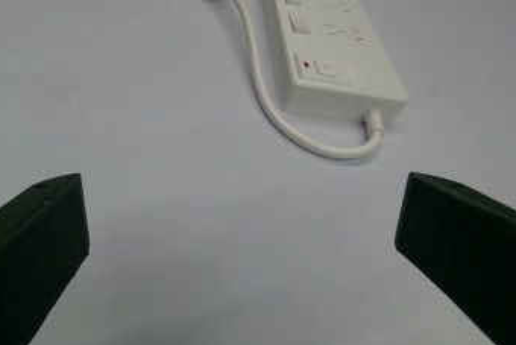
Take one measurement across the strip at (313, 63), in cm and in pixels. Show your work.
Actual size ~ 9.0 cm
Opposite edges: (272, 63), (390, 63)
Size in the image = 390 - 272 = 118 px
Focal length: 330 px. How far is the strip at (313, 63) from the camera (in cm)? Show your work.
Depth = focal length * actual size / size in the image = 330 * 9.0 / 118 = 25.2 cm
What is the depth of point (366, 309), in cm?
15.9
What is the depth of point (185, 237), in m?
0.164
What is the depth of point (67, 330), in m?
0.133
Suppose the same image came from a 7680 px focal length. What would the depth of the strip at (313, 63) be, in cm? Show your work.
Depth = focal length * actual size / size in the image = 7680 * 9.0 / 118 = 585.8 cm
